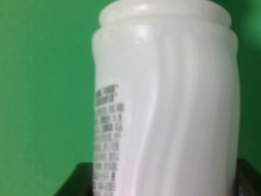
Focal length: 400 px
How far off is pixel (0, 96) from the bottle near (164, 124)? 7.3 centimetres
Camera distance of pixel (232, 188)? 9.8 centimetres
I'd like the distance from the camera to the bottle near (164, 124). 9.0 centimetres
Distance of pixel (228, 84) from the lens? 9.5 centimetres
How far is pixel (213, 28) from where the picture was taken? 9.5 centimetres
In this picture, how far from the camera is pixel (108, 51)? 9.9 centimetres
